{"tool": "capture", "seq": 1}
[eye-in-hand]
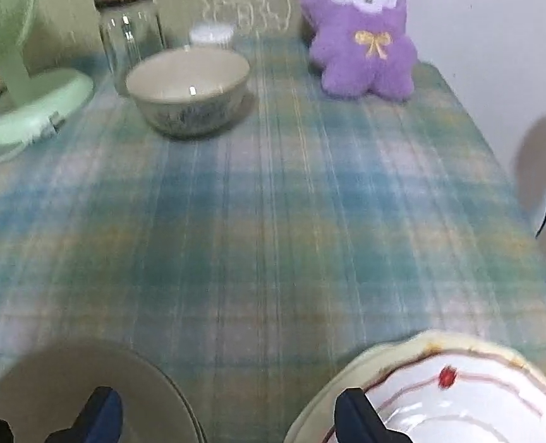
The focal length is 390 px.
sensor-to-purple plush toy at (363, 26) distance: 16.4 inches
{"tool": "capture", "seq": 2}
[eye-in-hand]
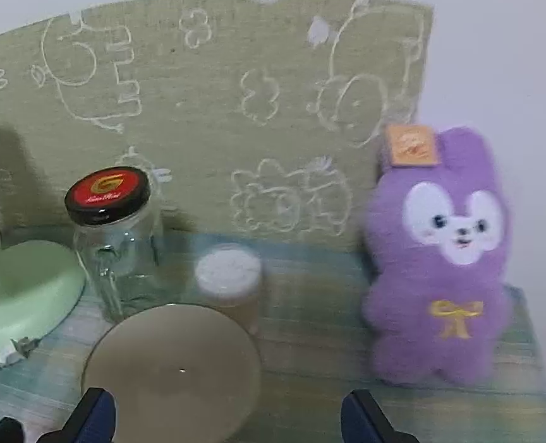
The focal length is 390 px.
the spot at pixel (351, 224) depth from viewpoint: 16.4 inches
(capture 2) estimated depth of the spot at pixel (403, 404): 11.4 inches
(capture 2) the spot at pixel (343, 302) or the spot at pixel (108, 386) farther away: The spot at pixel (343, 302)
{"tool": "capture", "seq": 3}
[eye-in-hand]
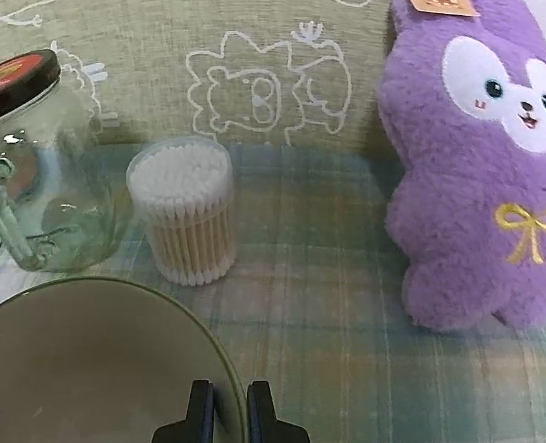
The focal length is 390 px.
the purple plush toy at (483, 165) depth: 7.0 inches
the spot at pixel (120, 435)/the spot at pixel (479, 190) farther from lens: The spot at pixel (479, 190)
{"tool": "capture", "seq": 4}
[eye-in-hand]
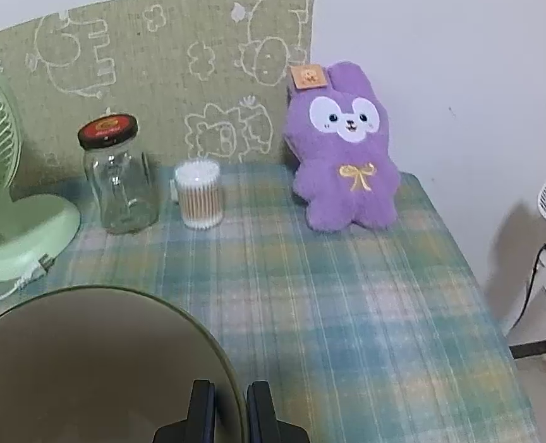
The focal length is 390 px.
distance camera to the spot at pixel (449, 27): 18.8 inches
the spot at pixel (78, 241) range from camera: 18.4 inches
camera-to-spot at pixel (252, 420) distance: 3.5 inches
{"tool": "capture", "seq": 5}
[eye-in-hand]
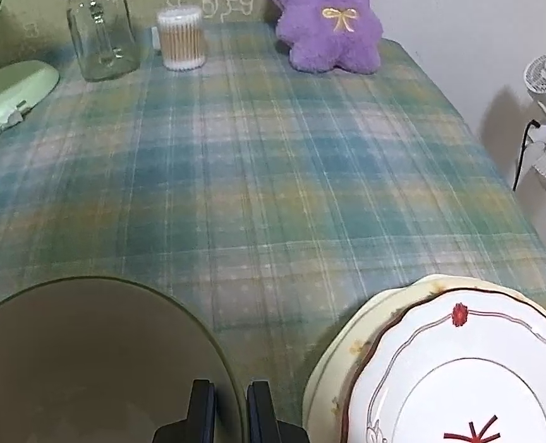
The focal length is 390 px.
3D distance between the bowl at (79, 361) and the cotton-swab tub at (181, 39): 15.7 inches
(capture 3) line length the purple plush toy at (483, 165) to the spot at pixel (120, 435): 8.2 inches
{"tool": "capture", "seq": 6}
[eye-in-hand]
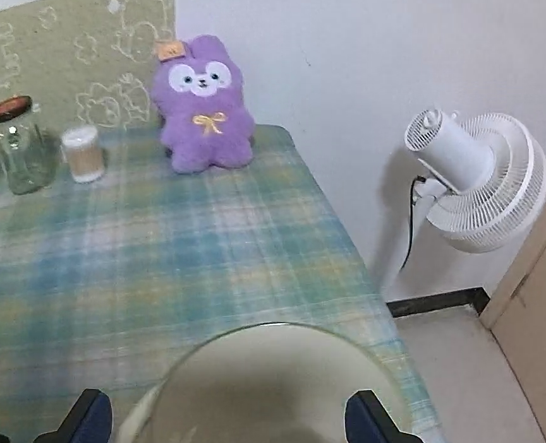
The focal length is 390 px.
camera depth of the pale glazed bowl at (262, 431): 7.2 inches
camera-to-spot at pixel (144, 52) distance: 22.6 inches
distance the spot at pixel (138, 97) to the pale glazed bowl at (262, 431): 23.2 inches
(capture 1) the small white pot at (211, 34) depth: 16.7 inches
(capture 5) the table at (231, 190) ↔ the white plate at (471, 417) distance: 9.3 inches
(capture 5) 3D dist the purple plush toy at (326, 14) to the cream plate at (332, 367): 16.1 inches
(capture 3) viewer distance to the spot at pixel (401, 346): 8.2 inches
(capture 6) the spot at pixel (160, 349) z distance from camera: 12.9 inches
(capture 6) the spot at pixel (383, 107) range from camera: 29.6 inches
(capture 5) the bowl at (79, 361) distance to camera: 5.4 inches
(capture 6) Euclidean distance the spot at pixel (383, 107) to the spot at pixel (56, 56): 24.0 inches
